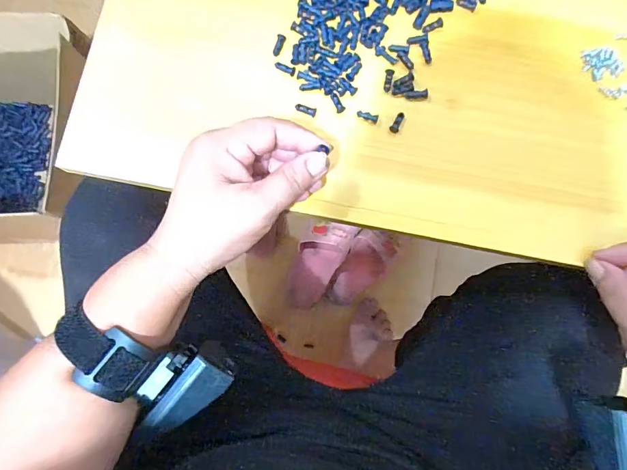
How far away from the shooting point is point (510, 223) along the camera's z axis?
0.973 ft

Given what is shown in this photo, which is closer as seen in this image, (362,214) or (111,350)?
(111,350)

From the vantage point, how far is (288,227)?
75.0cm

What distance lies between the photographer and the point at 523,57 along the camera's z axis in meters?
0.320

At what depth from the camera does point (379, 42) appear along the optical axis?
0.313m

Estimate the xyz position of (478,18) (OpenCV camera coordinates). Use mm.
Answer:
(134, -177, 321)

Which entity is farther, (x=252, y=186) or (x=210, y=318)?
(x=210, y=318)

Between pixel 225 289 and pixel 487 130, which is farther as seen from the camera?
pixel 225 289

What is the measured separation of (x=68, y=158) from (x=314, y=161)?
0.635 ft

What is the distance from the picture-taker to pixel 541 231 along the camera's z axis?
0.295 m

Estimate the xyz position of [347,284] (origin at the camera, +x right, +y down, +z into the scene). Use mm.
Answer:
(65, 94, 750)

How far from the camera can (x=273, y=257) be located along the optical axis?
2.469 ft

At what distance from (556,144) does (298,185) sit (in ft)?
0.681

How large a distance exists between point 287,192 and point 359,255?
0.516 meters

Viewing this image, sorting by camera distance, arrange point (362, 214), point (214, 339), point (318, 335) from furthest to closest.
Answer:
point (318, 335) > point (214, 339) > point (362, 214)

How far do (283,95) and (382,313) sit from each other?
535mm

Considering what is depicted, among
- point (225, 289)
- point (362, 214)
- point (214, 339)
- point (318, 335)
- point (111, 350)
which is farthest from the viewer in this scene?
point (318, 335)

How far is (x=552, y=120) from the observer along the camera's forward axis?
0.307 metres

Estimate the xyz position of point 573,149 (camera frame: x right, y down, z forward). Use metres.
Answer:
(0.200, -0.065, 0.303)

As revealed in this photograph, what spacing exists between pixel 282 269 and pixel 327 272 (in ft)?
0.284

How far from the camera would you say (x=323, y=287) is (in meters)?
0.754

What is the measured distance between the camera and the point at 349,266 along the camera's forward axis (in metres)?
0.749
